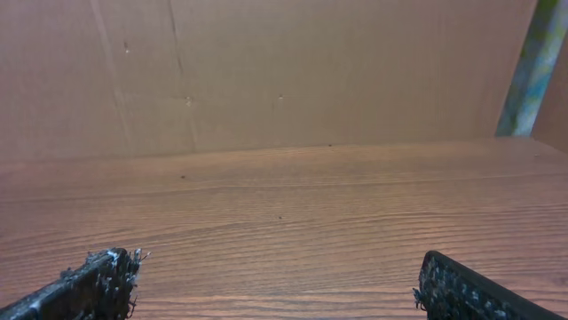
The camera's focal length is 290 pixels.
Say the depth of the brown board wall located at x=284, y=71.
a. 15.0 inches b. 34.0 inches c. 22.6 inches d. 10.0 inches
c. 22.6 inches

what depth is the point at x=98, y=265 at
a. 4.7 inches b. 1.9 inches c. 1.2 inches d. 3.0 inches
d. 3.0 inches

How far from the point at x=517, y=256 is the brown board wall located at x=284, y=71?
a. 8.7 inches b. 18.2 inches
b. 18.2 inches

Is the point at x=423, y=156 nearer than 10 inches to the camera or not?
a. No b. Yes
a. No

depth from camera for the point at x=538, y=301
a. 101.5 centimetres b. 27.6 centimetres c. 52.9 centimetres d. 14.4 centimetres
b. 27.6 centimetres

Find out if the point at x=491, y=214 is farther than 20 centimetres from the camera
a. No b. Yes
b. Yes

